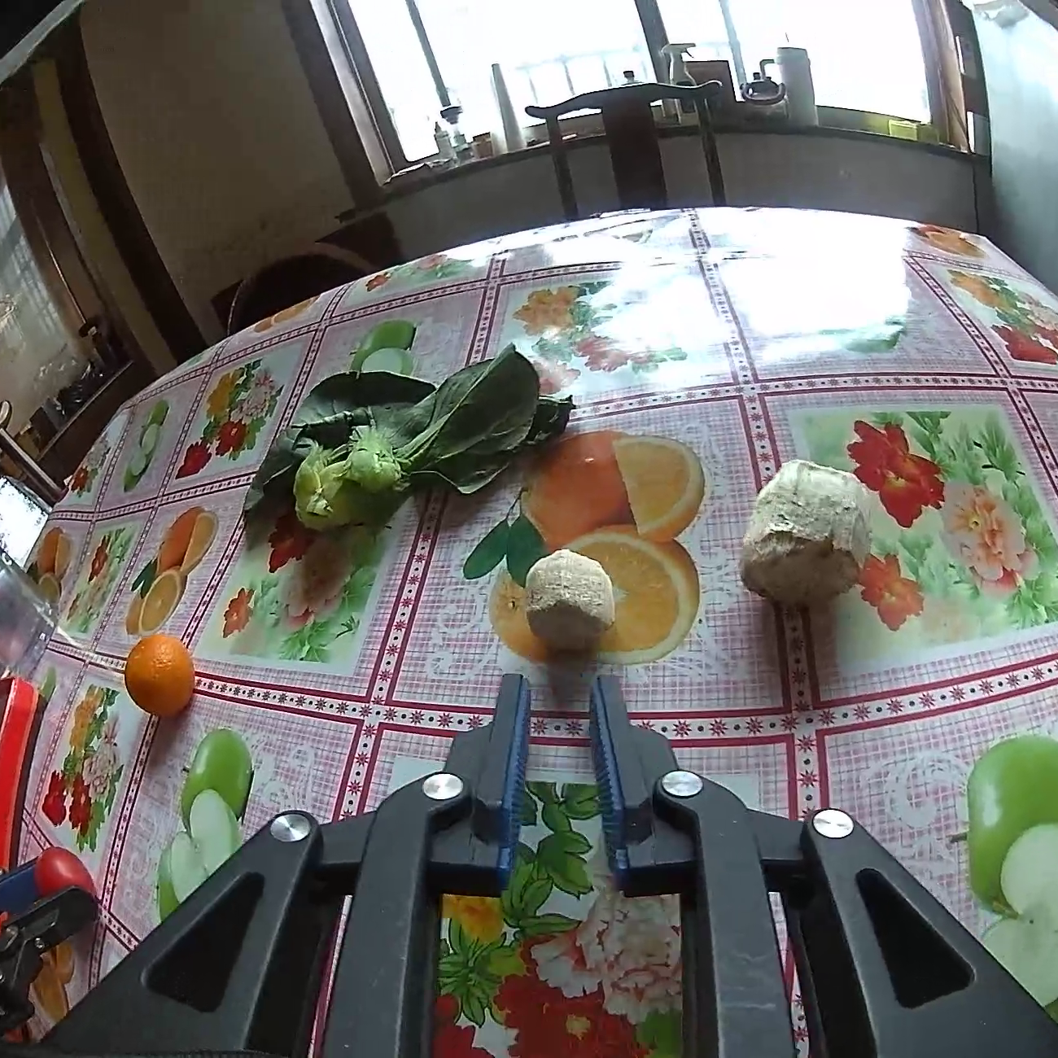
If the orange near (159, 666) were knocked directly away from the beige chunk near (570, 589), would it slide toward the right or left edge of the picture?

Left

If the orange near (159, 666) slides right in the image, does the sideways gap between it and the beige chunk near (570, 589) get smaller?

Yes

